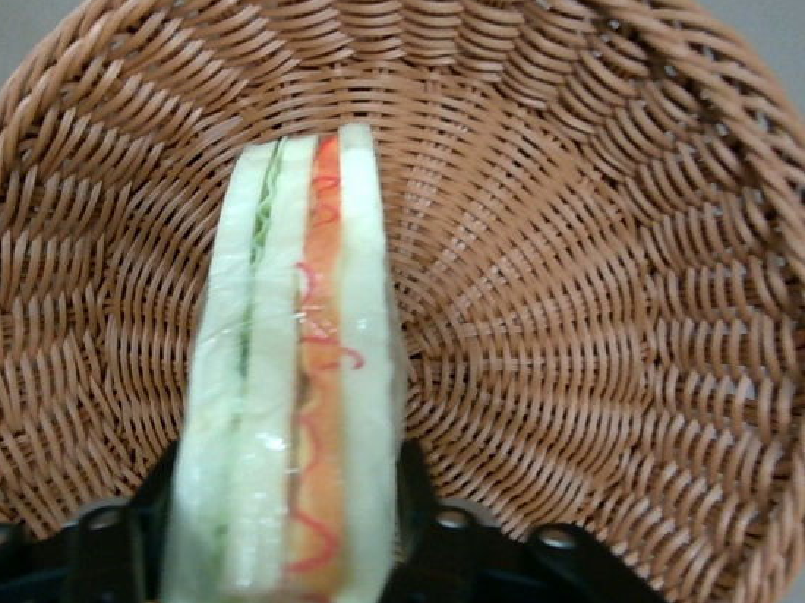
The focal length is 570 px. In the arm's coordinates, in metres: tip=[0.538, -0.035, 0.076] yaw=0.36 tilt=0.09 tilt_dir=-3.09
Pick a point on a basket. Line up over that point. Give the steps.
Basket: at (592, 166)
Where the gripper would land: (298, 466)
Offset right in the picture ≈ 0.099 m
Offset up in the picture ≈ 0.088 m
Picture right, in the arm's axes = (cos(yaw), sin(yaw)) = (cos(0.36), sin(0.36)) = (0.936, 0.352)
Picture up, in the arm's axes = (-sin(yaw), cos(yaw)) = (-0.352, 0.936)
Move = offset right · picture right + offset up · picture up = 0.099 · (0.936, 0.352) + 0.088 · (-0.352, 0.936) = (0.062, 0.117) m
Goal = tip + move = (0.538, -0.035) + (0.062, 0.117) = (0.600, 0.082) m
Distance to move = √(0.062² + 0.117²) = 0.132 m
Lined up to begin with (within 0.02 m)? 0.132 ≥ 0.02, so no
